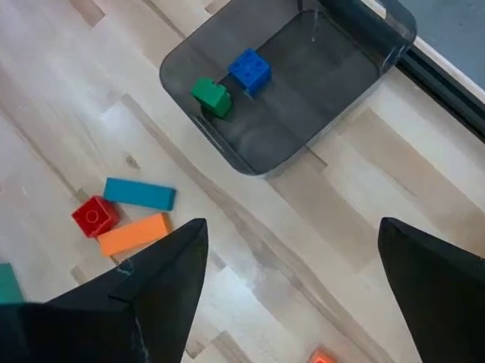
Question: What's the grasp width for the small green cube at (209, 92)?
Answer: 2.7 cm.

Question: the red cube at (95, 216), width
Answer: 3.8 cm.

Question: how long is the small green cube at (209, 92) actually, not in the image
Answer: 4.1 cm.

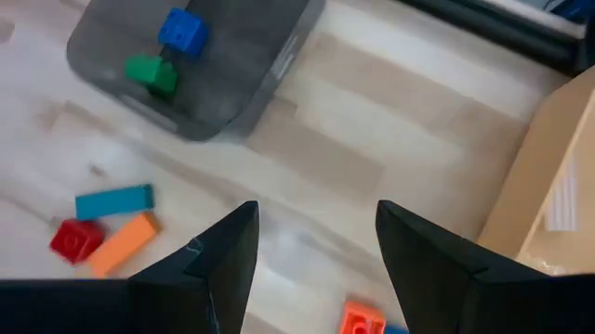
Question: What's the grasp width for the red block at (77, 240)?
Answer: 3.7 cm.

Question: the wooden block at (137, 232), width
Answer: 2.6 cm.

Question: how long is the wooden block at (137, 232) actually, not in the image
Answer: 7.5 cm.

